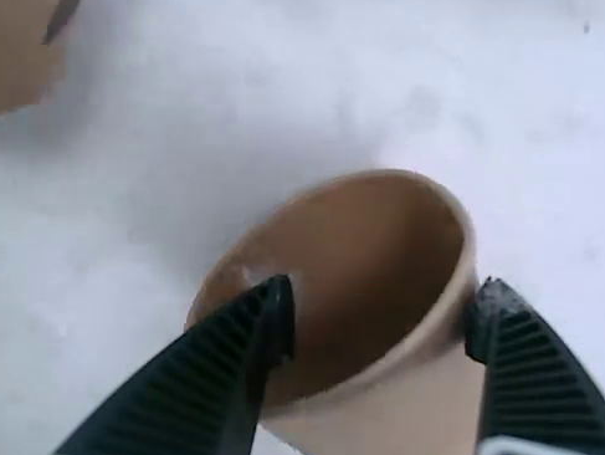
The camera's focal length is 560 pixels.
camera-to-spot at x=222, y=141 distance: 16.2 centimetres
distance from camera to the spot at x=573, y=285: 17.3 centimetres
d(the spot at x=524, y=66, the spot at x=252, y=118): 7.3 centimetres
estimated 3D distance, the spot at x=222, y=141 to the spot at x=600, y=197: 10.9 centimetres
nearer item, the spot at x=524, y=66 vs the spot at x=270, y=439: The spot at x=524, y=66
